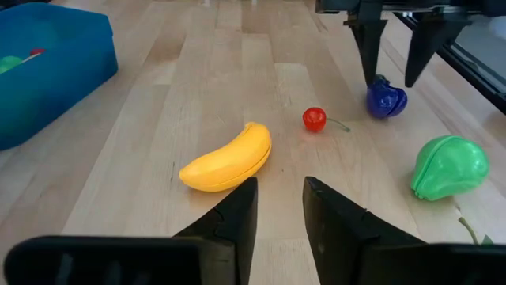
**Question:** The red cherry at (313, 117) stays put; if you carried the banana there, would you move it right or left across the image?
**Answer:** right

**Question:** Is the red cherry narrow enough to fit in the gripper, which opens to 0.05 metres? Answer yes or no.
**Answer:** yes

